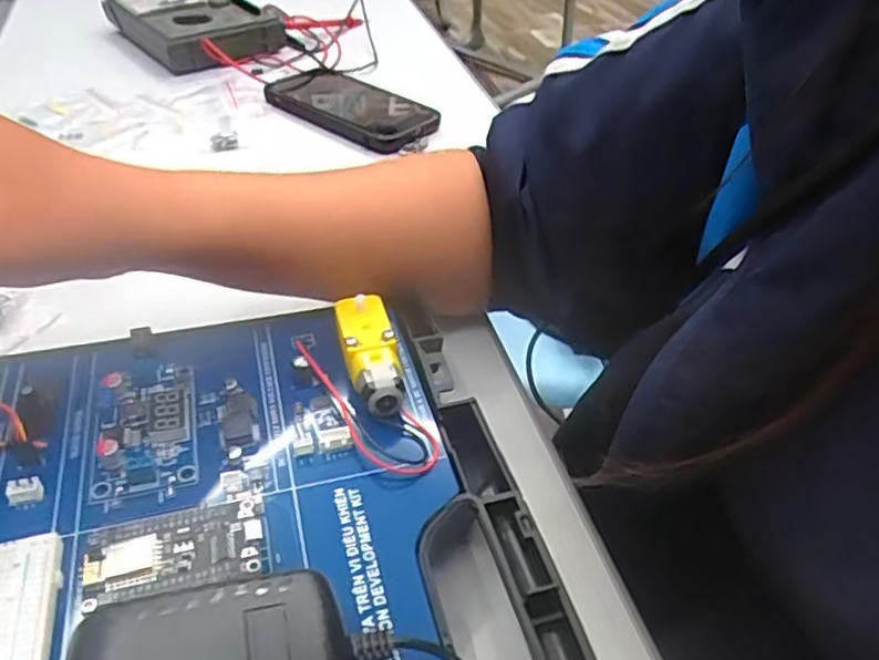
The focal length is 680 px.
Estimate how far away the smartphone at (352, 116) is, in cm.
59.5
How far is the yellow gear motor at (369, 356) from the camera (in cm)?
31.1
